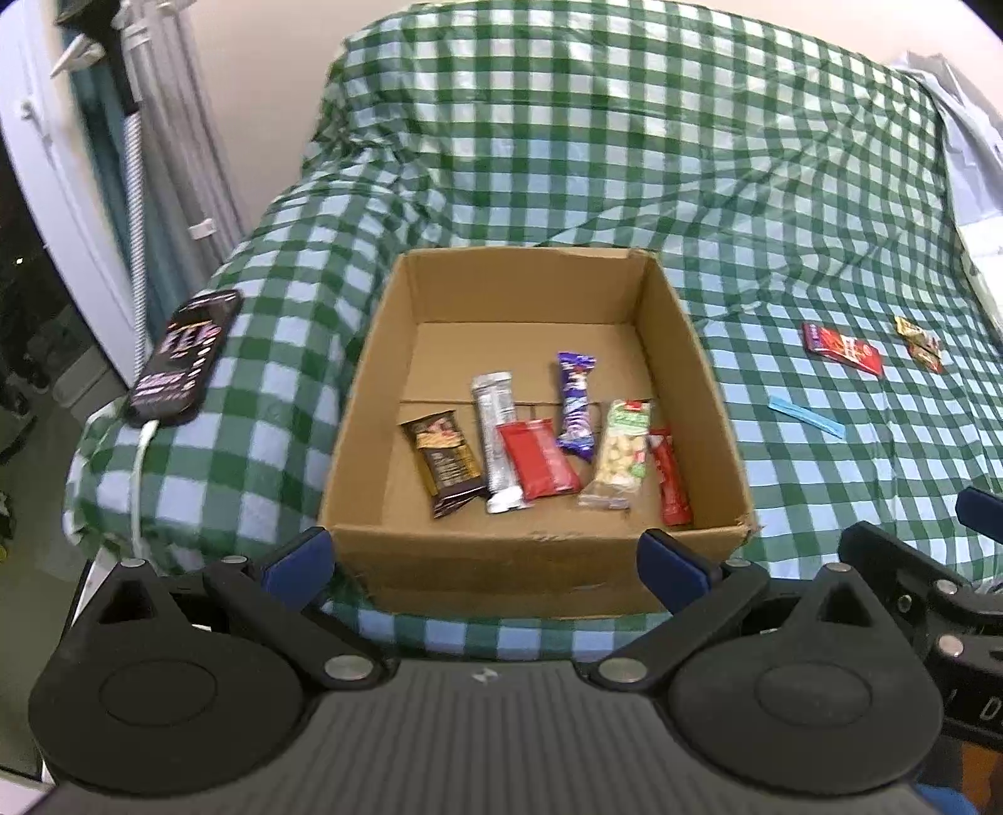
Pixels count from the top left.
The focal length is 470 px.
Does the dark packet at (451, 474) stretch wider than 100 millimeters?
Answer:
No.
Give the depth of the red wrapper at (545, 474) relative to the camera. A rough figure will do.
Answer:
About 38 centimeters.
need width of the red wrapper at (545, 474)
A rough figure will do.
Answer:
About 4 centimeters.
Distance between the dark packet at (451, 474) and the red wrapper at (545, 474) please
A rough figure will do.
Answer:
About 8 centimeters.
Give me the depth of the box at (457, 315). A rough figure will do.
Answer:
About 54 centimeters.
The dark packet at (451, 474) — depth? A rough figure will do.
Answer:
About 39 centimeters.
